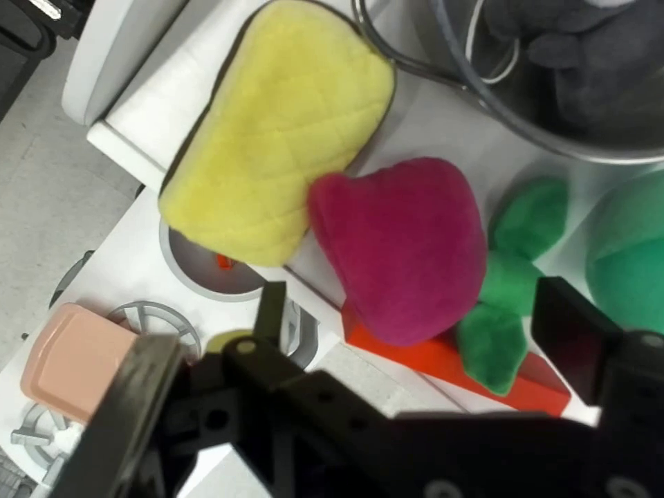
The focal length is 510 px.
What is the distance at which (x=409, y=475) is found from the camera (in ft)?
0.240

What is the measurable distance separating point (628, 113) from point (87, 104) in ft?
0.583

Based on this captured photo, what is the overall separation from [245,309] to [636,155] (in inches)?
21.33

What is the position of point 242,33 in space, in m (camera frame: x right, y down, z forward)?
(-0.026, -0.062, 0.145)

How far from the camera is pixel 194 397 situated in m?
0.104

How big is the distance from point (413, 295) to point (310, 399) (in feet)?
0.224

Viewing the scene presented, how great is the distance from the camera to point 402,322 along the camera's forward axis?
0.159m

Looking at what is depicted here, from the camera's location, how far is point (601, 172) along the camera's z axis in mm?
197

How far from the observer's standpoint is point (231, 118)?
0.145 m

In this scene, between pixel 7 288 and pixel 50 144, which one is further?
pixel 7 288

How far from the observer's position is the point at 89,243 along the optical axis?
107.7 centimetres

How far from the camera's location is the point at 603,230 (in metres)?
0.181

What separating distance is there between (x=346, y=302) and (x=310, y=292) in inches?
0.62

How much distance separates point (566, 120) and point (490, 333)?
0.259ft

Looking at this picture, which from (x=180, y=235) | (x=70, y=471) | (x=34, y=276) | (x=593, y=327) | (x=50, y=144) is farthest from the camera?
(x=34, y=276)

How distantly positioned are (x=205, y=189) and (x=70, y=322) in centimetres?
54.2

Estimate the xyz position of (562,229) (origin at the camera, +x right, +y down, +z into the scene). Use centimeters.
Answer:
(8.9, -0.8, 19.8)

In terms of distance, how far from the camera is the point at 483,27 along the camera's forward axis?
176 millimetres

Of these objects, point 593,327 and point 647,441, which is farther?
point 593,327

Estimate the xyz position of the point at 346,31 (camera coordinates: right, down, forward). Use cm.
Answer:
(0.4, -6.1, 14.1)

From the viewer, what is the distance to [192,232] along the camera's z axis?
0.524 feet

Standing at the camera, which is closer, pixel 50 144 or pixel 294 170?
pixel 294 170

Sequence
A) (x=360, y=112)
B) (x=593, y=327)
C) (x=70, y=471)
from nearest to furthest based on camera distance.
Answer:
(x=70, y=471)
(x=593, y=327)
(x=360, y=112)
